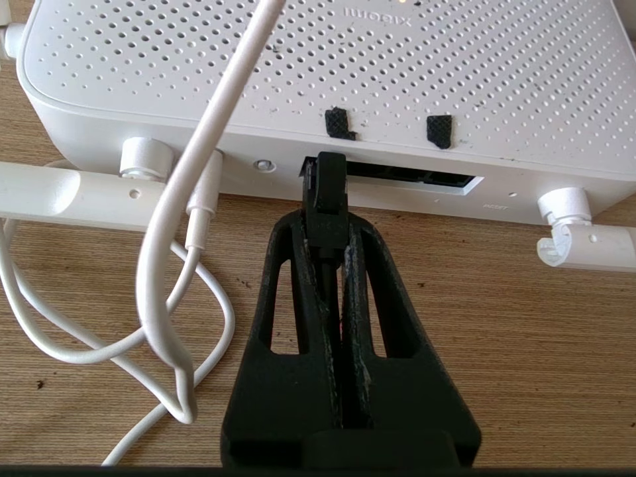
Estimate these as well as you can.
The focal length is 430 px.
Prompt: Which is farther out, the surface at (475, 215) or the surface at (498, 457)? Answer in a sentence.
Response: The surface at (475, 215), it's more distant.

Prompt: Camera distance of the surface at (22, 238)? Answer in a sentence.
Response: The surface at (22, 238) sits about 121 mm away.

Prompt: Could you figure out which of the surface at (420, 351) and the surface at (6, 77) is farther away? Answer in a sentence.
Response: The surface at (6, 77), it's more distant.

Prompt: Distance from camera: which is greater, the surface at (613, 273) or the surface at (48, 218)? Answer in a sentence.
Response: I'd go with the surface at (613, 273).

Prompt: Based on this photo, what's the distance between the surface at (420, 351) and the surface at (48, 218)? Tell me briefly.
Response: Estimated: 95 mm.

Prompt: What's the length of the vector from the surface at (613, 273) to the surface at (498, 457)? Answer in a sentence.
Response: I'd say 78 mm.

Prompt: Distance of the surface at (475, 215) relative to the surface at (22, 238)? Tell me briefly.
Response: Straight line: 146 mm.

